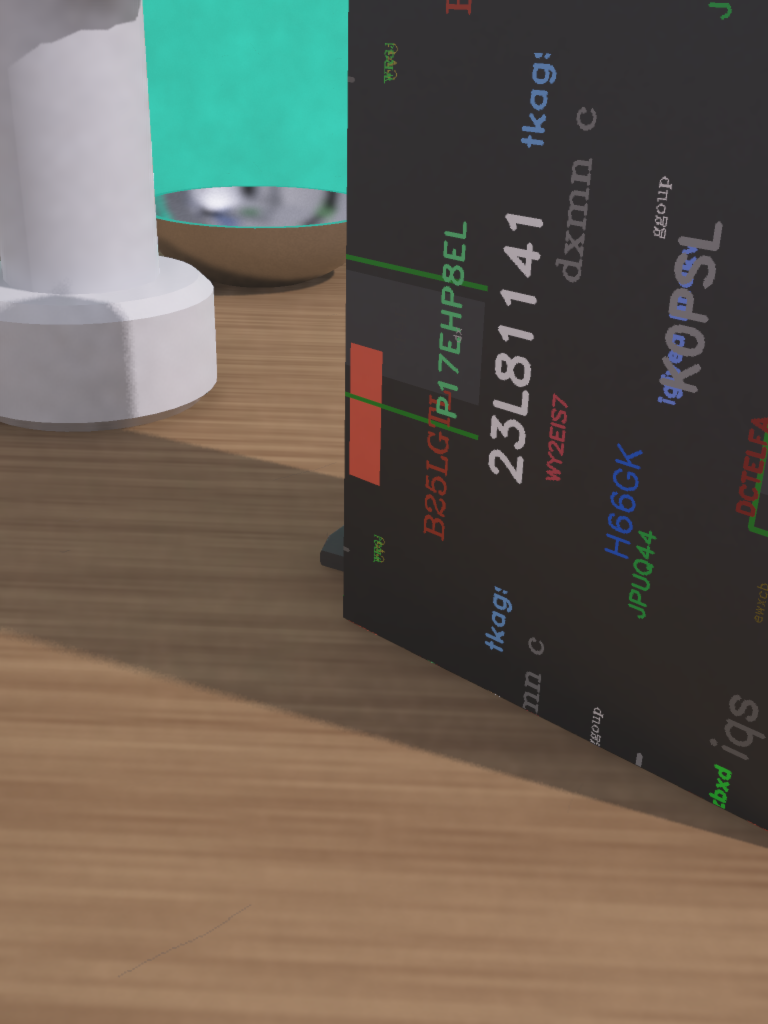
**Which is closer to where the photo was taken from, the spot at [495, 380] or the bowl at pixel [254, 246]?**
spot at [495, 380]

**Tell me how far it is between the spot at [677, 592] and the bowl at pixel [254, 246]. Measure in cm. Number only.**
29.6

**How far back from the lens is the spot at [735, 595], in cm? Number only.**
15.4

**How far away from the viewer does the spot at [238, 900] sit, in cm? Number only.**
14.9

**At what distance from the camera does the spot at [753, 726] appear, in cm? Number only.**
15.9

